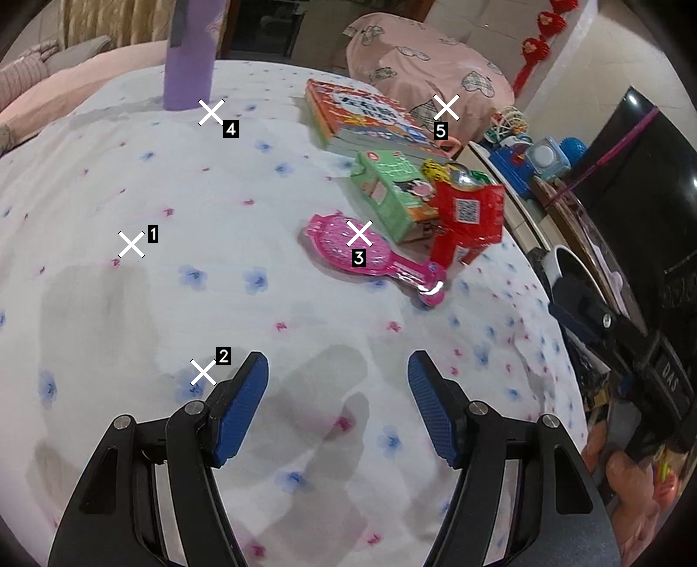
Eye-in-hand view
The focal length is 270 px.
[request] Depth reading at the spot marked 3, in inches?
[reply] ~7.2 in.
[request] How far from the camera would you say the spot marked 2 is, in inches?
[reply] ~4.6 in.
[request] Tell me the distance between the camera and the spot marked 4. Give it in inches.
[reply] ~9.5 in.
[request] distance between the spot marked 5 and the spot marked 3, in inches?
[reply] ~55.5 in.
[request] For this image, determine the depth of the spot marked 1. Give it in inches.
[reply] ~5.3 in.
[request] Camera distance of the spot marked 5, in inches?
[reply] ~43.3 in.
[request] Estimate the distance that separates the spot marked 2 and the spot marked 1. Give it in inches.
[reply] ~3.8 in.
